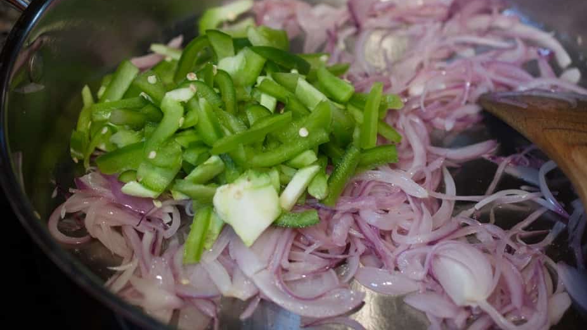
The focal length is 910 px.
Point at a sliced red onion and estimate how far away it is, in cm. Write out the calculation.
Position in the image: (308, 307)
Edge pixels: (255, 284), (356, 307)
Span in pixels = √((356 - 255)² + (307 - 284)²) = 104 px
True span ≈ 4.0 cm
Distance from the camera = focal length · true span / span in pixels = 910 · 4.0 / 104 = 35.0 cm
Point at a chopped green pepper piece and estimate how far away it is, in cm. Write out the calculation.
Position in the image: (289, 149)
Edge pixels: (250, 166), (328, 134)
Span in pixels = √((328 - 250)² + (166 - 134)²) = 84 px
True span ≈ 3.3 cm
Distance from the camera = focal length · true span / span in pixels = 910 · 3.3 / 84 = 35.8 cm
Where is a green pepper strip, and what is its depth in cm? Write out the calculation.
Position in the image: (251, 133)
Edge pixels: (212, 151), (291, 115)
Span in pixels = √((291 - 212)² + (151 - 115)²) = 87 px
True span ≈ 3.5 cm
Distance from the camera = focal length · true span / span in pixels = 910 · 3.5 / 87 = 36.6 cm
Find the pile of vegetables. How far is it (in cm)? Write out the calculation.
Position in the image: (234, 133)
Edge pixels: (76, 130), (398, 133)
Span in pixels = √((398 - 76)² + (133 - 130)²) = 322 px
True span ≈ 13.1 cm
Distance from the camera = focal length · true span / span in pixels = 910 · 13.1 / 322 = 37.0 cm
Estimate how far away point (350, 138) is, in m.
0.379
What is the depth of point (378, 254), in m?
0.361
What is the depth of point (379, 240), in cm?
36.1
